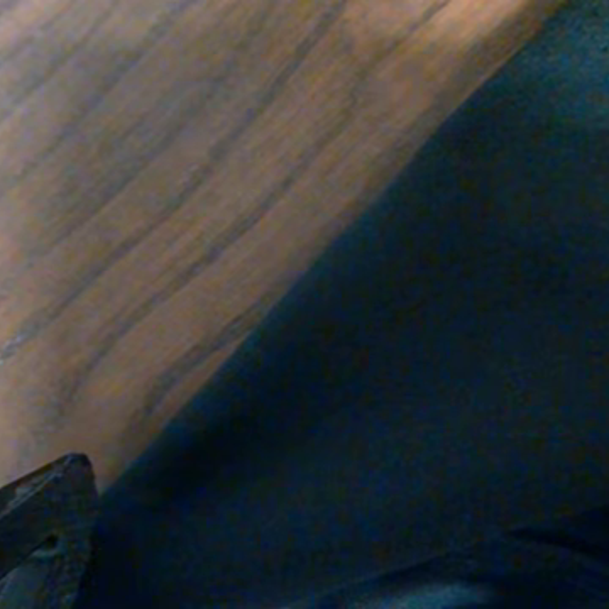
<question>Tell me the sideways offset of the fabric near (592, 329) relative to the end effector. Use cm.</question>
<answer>4.1 to the right</answer>
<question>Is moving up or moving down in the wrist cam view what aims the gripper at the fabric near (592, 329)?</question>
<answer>up</answer>
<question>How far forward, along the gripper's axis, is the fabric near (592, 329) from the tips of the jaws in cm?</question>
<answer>1.6</answer>
